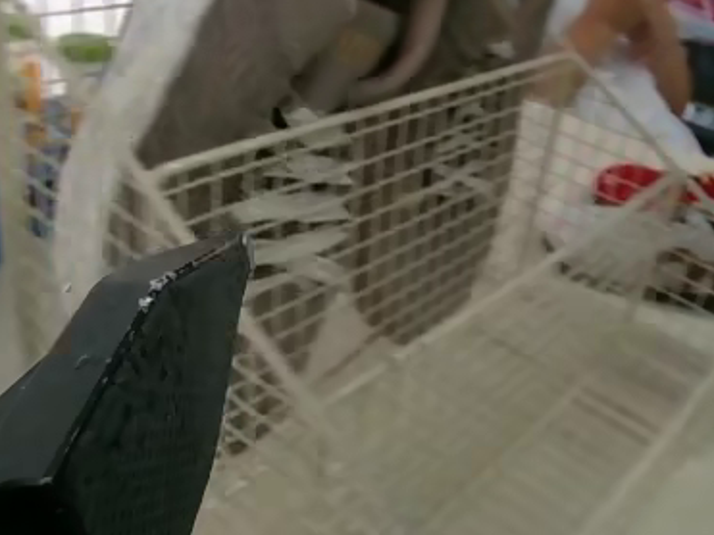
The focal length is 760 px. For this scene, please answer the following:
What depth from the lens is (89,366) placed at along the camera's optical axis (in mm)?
68

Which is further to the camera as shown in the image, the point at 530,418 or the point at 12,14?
the point at 530,418

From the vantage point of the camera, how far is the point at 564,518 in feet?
1.182

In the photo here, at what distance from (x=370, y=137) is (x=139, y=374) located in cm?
23.0

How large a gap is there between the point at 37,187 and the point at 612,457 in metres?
0.303

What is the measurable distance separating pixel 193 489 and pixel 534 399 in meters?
0.365

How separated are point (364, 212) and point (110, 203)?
0.113 m

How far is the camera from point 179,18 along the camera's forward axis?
0.263 meters

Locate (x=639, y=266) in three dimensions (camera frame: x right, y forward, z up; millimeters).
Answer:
(158, 409, 0)

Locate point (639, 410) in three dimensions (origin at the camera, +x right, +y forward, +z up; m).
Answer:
(0.163, 0.426, -0.083)

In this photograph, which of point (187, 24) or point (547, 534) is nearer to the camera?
point (187, 24)

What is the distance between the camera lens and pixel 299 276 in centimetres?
30.4

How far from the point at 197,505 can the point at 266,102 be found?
185mm

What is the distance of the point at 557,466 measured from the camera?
0.388 metres

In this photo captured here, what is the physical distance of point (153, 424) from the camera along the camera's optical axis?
0.075 metres

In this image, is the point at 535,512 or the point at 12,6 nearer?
the point at 12,6

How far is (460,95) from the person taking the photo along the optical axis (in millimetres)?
321

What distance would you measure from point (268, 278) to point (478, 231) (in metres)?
0.142

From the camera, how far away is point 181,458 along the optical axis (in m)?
0.082

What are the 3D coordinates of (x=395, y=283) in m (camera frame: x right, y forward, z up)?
(0.020, 0.381, -0.008)

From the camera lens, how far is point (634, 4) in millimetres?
967
